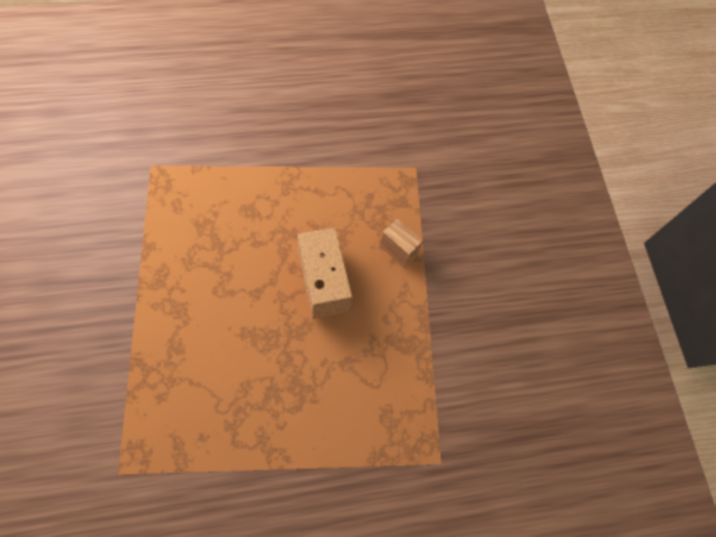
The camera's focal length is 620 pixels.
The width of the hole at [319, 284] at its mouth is 1.1 centimeters.
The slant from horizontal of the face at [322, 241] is 0 deg.
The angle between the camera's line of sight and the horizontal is 67 deg.
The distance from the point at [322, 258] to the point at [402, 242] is 9.0 centimeters.
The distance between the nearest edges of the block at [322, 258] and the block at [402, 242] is 5.1 centimeters.
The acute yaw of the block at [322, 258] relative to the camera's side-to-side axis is 77 deg.
